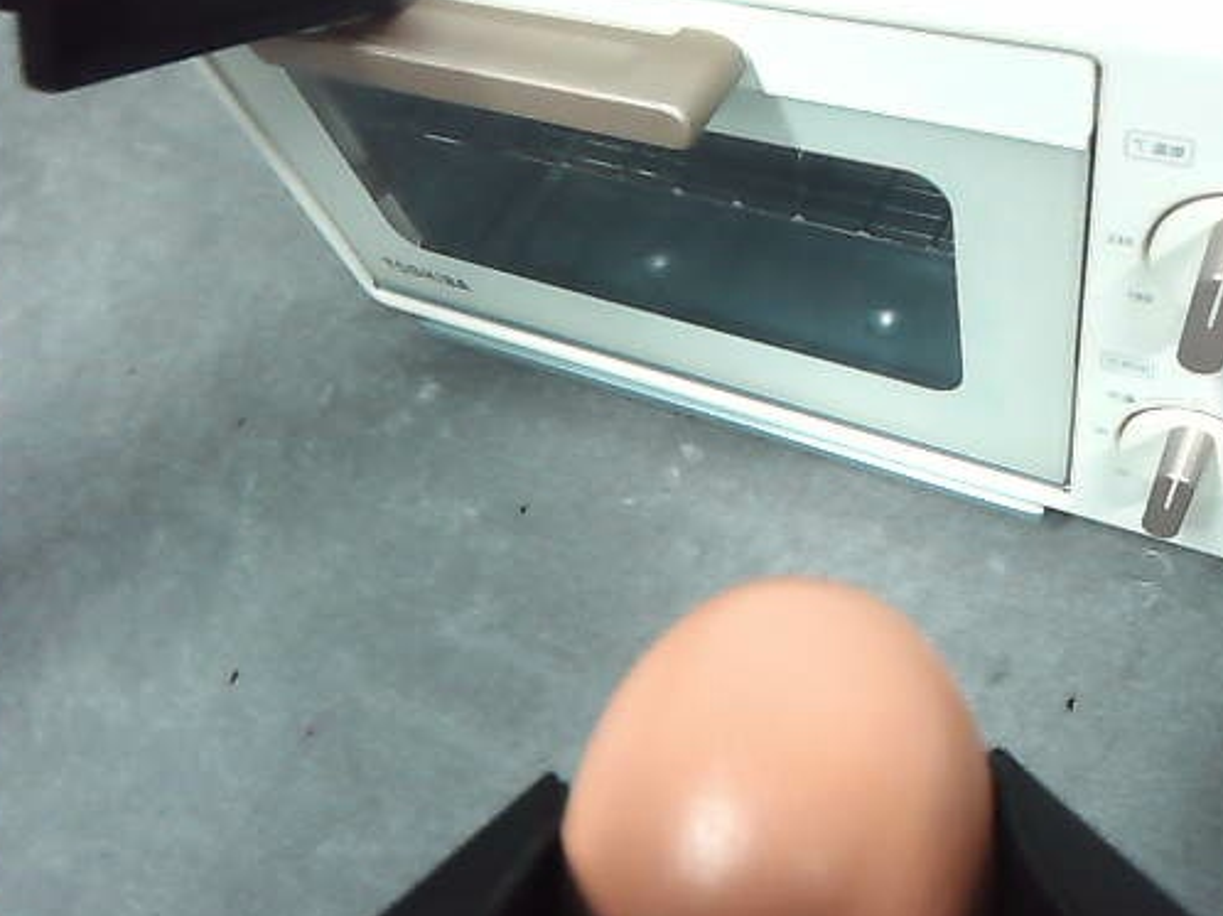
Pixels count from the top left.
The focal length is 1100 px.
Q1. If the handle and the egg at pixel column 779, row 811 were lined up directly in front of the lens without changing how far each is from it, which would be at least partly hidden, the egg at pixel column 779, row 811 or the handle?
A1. the handle

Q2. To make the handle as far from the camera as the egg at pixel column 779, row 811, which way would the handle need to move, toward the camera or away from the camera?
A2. toward the camera

